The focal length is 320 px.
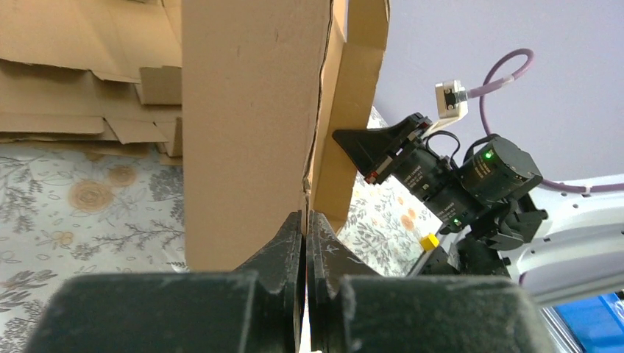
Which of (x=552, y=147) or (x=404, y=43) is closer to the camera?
(x=552, y=147)

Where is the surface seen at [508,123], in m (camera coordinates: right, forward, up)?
(0.456, 0.735, 0.131)

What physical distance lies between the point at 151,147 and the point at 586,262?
929 mm

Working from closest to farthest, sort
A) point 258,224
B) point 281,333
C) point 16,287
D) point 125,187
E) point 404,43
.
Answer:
1. point 281,333
2. point 258,224
3. point 16,287
4. point 125,187
5. point 404,43

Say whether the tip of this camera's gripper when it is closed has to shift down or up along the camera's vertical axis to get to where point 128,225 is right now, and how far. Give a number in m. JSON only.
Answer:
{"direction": "down", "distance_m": 0.031}

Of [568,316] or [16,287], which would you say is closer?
[16,287]

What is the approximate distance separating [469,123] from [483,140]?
457mm

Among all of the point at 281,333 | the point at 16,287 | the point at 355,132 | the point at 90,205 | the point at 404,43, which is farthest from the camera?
the point at 404,43

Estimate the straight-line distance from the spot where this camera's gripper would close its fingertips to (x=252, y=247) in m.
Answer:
0.054

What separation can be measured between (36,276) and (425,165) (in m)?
0.411

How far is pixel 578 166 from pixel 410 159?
0.545 m

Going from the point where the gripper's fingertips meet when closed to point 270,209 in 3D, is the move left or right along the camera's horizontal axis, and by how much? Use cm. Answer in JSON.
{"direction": "left", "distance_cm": 2.0}

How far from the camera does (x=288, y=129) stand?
14.0cm

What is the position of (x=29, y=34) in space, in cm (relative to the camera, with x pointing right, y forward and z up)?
(-34.1, 37.7, 17.5)

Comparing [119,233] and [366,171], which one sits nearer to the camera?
[119,233]

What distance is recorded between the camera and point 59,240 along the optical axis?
301mm

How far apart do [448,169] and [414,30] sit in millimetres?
550

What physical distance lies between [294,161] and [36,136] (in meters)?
0.325

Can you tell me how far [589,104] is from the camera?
64.2 centimetres

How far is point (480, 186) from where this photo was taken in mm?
350

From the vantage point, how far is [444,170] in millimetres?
386

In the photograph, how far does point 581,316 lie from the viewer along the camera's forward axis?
2.791 ft

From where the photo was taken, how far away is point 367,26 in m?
0.387

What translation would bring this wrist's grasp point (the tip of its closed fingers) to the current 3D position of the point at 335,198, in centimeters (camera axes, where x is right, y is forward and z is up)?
(3.6, 32.6, -1.0)

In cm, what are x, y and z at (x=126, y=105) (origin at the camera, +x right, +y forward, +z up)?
(-24.4, 41.0, 9.7)

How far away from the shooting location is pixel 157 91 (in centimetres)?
42.6

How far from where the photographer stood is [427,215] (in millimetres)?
743
